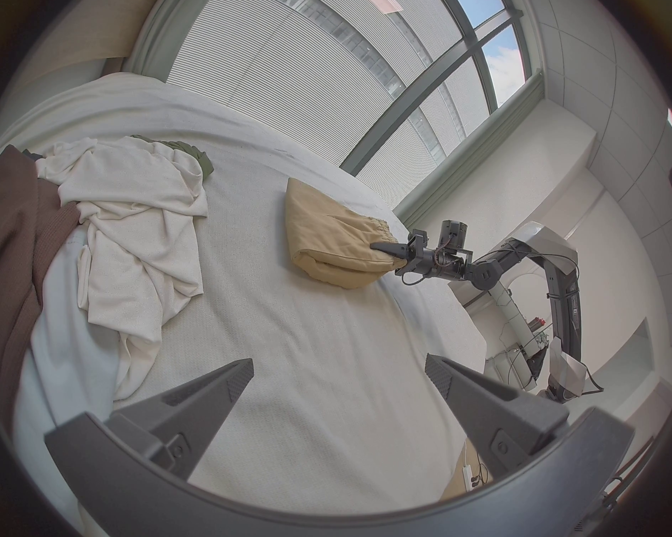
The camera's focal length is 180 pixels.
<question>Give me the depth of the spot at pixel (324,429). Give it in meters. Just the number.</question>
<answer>0.145</answer>
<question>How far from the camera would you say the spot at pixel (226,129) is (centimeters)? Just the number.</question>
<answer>42.7</answer>
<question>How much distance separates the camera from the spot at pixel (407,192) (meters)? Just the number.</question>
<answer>1.729</answer>
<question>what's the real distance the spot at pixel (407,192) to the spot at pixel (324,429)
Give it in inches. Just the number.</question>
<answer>78.1</answer>
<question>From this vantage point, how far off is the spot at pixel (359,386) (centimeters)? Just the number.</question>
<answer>20.8</answer>
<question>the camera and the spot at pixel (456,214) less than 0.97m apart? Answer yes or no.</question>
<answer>No</answer>
